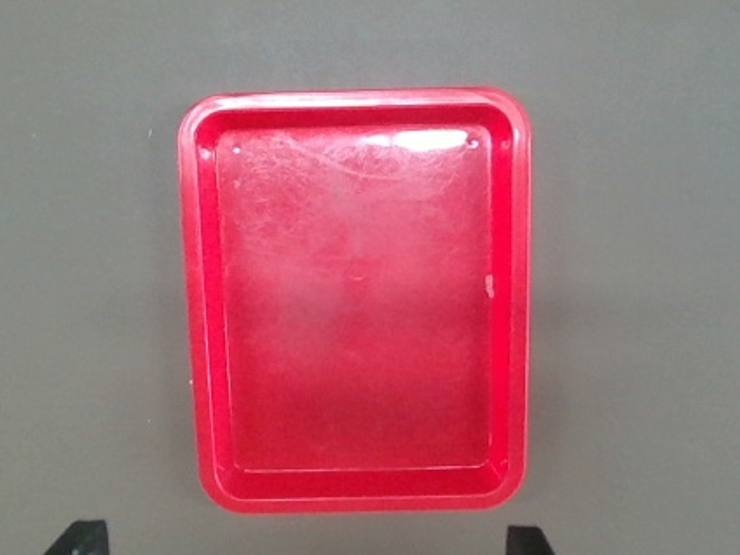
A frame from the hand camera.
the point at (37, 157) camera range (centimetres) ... 53.9
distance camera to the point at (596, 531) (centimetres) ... 58.3
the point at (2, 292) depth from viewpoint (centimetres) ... 55.3
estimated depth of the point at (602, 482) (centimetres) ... 57.7
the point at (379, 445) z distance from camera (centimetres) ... 57.0
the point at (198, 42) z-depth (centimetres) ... 52.8
